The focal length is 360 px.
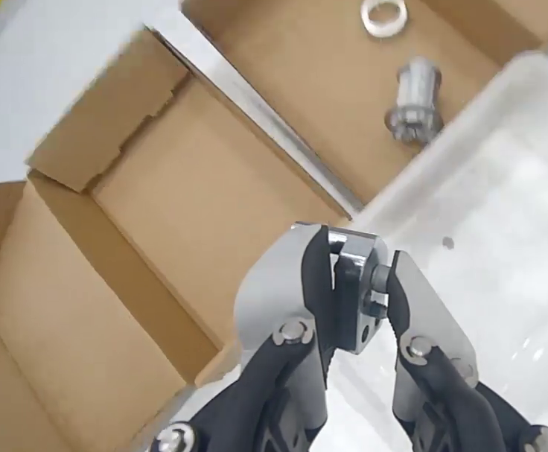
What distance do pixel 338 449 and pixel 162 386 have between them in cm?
18.7

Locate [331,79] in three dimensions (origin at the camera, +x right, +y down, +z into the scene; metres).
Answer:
(0.065, -0.166, 0.412)

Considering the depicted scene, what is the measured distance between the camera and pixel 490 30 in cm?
31.9

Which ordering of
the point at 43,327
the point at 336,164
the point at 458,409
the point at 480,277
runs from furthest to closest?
the point at 43,327
the point at 336,164
the point at 480,277
the point at 458,409

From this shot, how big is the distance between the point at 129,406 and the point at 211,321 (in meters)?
0.114

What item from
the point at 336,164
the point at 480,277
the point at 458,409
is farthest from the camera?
the point at 336,164

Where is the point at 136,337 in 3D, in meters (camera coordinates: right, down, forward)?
(-0.135, 0.110, 0.366)

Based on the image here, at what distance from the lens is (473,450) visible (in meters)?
0.057

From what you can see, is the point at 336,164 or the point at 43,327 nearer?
the point at 336,164

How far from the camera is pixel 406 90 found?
335mm

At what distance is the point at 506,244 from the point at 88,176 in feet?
1.600

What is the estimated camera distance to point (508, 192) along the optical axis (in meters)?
0.320

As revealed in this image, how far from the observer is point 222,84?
0.433 m

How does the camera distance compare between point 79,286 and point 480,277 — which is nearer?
point 480,277

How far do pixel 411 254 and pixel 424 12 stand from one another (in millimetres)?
266

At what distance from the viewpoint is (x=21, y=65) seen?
137.6 centimetres

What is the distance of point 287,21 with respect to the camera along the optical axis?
443mm

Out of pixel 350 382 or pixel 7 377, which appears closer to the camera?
pixel 350 382

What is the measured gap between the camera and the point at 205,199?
0.439m

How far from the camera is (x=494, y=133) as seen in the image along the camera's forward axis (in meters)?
0.333

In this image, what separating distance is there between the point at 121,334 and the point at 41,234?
0.506ft

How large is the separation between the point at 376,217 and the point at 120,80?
1.090ft

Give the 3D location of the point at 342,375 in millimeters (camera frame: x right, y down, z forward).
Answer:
(68, 154, 350)
